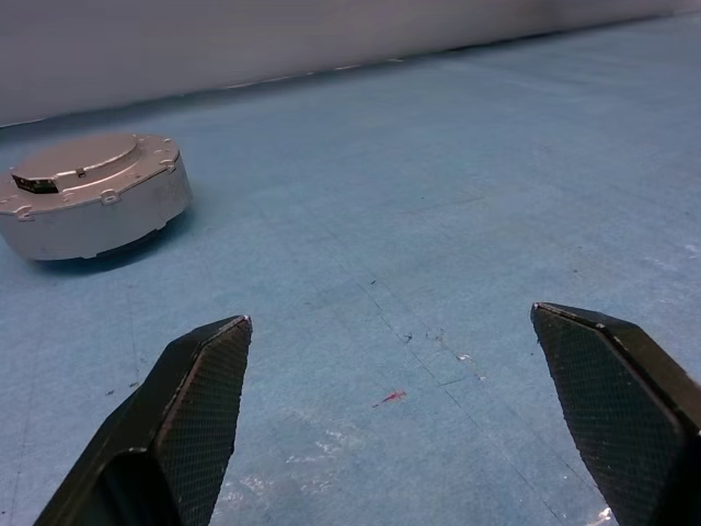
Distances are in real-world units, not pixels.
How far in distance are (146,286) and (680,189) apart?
34.3 centimetres

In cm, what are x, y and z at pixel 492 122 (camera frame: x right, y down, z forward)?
(13.4, -13.7, 40.9)

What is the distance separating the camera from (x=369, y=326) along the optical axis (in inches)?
8.13

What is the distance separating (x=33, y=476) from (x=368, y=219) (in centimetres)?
21.0

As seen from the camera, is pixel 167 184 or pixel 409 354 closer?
pixel 409 354

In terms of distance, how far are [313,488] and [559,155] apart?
0.310m

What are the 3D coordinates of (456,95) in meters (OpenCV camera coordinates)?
(0.117, -0.191, 0.481)

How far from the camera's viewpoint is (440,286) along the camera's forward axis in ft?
0.735

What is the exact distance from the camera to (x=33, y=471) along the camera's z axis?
0.160 metres

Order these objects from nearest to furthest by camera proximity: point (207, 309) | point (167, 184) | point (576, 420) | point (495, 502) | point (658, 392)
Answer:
point (658, 392)
point (576, 420)
point (495, 502)
point (207, 309)
point (167, 184)

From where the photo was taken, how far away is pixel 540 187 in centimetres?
30.0

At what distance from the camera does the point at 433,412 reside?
0.167m

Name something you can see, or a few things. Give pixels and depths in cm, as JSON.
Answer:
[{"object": "lid", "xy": [79, 160], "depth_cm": 24.5}]

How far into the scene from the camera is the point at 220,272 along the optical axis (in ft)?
0.800

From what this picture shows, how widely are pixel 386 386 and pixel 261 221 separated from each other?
0.500 ft

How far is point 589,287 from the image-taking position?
8.44 inches

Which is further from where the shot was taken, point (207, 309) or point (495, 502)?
point (207, 309)

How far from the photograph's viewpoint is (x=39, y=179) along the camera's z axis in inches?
9.00
